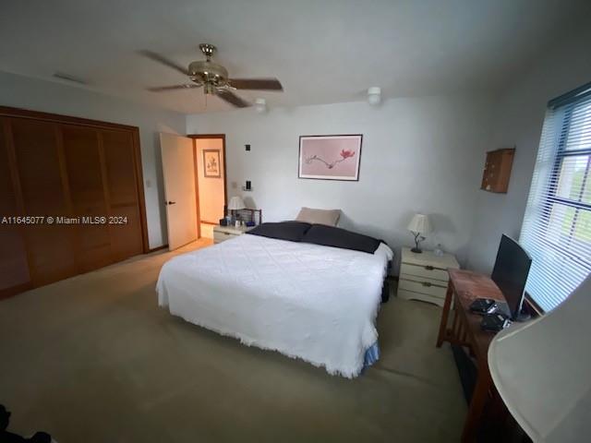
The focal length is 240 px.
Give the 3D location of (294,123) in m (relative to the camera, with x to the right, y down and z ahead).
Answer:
(-0.02, -1.45, 3.56)

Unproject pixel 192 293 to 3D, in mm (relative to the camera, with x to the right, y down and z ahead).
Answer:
(-885, 615, 2070)

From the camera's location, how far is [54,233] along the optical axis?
2900 millimetres

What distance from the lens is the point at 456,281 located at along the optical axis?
1807 millimetres

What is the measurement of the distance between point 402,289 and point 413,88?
225 centimetres

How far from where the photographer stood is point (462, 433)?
4.52 ft

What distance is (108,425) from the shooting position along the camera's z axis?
4.56 ft

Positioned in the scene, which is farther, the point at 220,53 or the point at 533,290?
the point at 220,53

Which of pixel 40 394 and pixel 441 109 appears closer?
pixel 40 394

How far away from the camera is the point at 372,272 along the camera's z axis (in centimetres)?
216

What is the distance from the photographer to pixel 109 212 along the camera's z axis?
3.38 metres

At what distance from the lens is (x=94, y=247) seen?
3.30 m

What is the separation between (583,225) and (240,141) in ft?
12.7

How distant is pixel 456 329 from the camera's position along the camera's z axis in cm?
212

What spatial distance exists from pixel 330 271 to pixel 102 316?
226 cm

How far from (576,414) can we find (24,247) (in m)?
4.10

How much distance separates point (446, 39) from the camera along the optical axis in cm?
163

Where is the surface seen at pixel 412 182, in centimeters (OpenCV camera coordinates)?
(149, -50, 308)

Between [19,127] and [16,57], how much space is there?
735 mm

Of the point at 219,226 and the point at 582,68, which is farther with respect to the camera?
the point at 219,226

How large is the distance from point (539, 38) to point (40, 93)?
4538mm

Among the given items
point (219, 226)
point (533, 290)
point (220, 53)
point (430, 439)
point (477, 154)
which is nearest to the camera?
point (430, 439)

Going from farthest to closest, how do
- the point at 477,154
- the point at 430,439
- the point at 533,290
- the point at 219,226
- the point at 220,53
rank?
the point at 219,226
the point at 477,154
the point at 220,53
the point at 533,290
the point at 430,439
